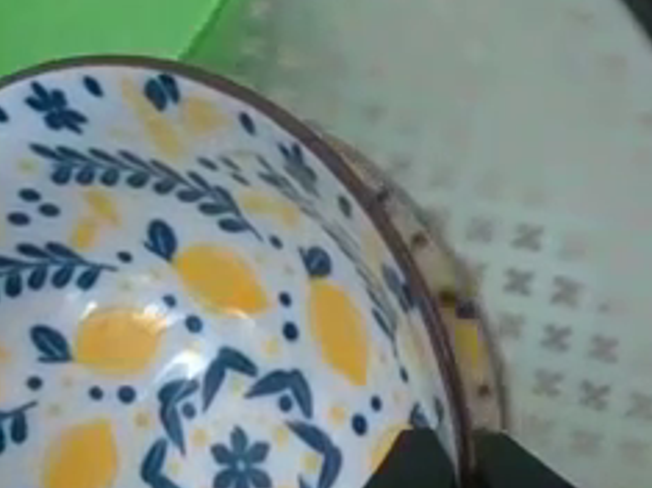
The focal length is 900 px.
Check whether the distance from the camera to the surface at 550,361 exceeds 30 inches. True or false?
=> False
Please tell me the depth of the surface at 578,436 as seen from the camera.
=> 13.0 inches
Let me know the depth of the surface at 289,59.
=> 15.1 inches
Please tell me the depth of the surface at 503,40 as seen from the camera.
=> 14.7 inches
